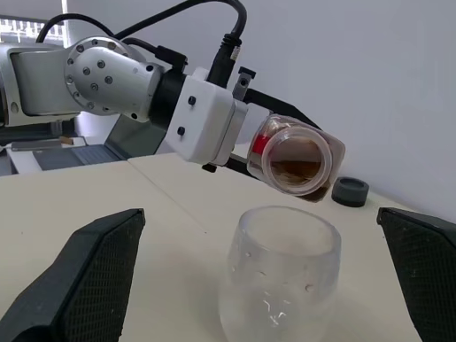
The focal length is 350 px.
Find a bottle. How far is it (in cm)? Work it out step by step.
Position in the image: (293, 156)
Edges: (253, 139), (336, 177)
Apparent size = sqrt((336 - 253)**2 + (177 - 139)**2) = 91 px
Physical size ~ 5.6 cm
Distance from the camera = focal length * physical size / apparent size = 350 * 5.6 / 91 = 21.5 cm
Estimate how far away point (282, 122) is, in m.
0.22
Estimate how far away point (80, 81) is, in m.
0.26
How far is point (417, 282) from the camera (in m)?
0.08
